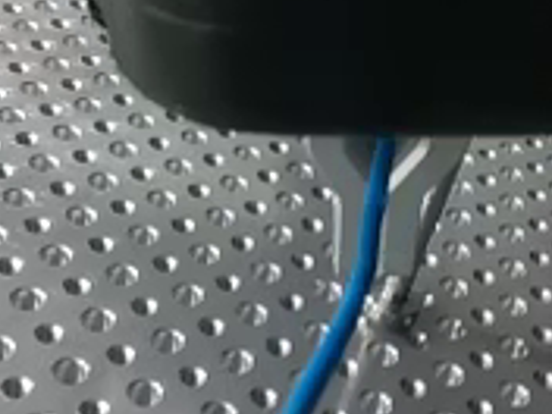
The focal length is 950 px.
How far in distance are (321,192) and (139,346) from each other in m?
0.103

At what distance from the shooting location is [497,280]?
317mm

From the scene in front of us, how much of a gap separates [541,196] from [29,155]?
191mm

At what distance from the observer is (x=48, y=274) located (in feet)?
0.903

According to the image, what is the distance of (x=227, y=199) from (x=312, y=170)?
0.040 meters

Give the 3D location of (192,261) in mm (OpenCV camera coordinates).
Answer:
(-25, 17, 293)

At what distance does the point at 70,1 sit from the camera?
40.5 cm

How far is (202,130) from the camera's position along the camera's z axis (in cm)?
35.0

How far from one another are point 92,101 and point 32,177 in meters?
0.053

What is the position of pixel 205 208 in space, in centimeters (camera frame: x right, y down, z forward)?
(-2.3, 0.1, 31.4)

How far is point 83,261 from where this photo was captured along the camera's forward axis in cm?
28.2

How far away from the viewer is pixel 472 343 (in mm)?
291

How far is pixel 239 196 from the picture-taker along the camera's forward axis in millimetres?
323

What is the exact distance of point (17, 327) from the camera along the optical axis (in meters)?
0.257

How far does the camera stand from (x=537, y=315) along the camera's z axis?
308mm

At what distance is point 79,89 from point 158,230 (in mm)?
82

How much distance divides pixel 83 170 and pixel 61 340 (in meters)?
0.077

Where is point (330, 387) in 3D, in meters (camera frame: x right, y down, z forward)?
(0.015, 0.050, 0.263)
